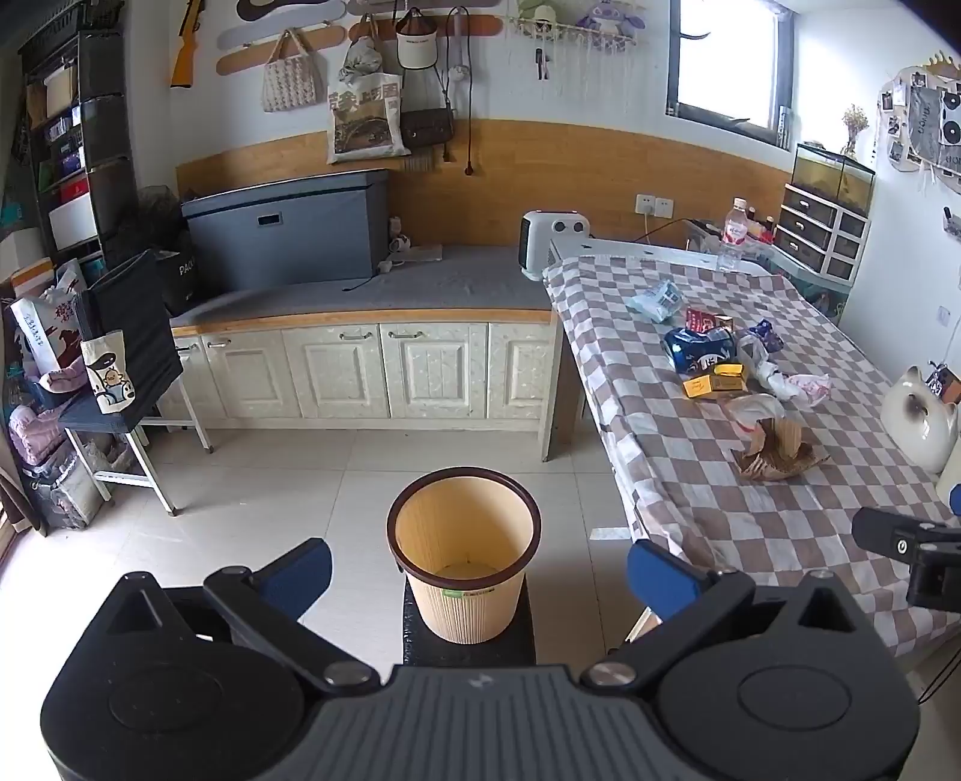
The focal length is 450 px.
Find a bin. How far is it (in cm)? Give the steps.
Position in the image: (465, 527)
Endpoints: (437, 471), (508, 623)
Size in the image = √((508 − 437)² + (623 − 471)²) = 168 px
Real size ≈ 30.7 cm
Depth = focal length × real size / size in the image = 450 × 30.7 / 168 = 82.2 cm
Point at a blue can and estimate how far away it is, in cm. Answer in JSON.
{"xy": [692, 354], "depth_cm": 56.8}
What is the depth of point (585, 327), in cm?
72.0
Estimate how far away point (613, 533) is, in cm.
128.5
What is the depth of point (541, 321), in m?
1.33
